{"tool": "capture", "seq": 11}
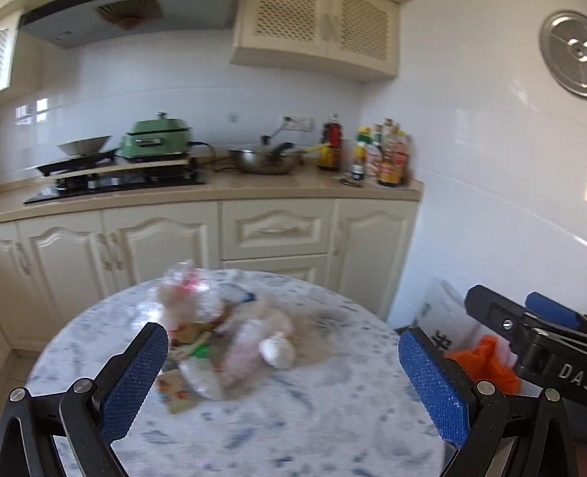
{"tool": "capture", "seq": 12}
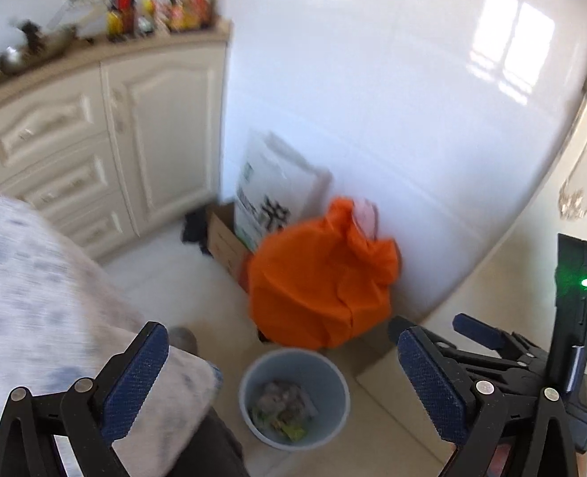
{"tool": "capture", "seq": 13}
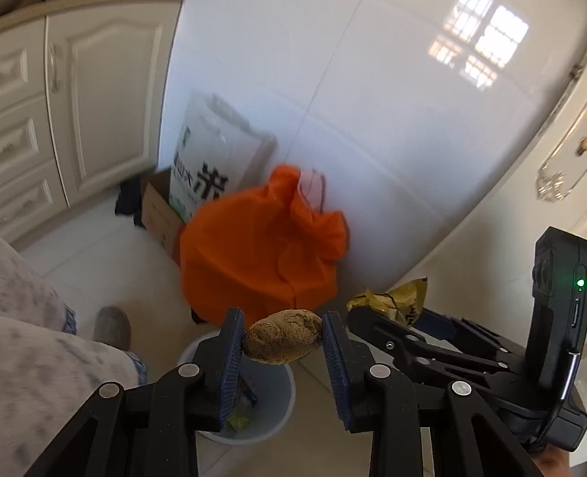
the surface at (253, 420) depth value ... 590 mm
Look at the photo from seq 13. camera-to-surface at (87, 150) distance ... 674 mm
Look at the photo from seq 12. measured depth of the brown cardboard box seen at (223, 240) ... 927 mm
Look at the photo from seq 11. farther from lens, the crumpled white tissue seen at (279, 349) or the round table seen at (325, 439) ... the crumpled white tissue
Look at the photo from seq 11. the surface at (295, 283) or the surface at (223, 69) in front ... the surface at (295, 283)
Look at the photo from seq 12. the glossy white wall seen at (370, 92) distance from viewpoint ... 523 mm
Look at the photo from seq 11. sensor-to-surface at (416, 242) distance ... 1140 mm
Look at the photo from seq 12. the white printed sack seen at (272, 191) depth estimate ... 724 mm
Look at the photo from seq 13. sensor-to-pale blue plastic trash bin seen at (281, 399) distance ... 533 mm
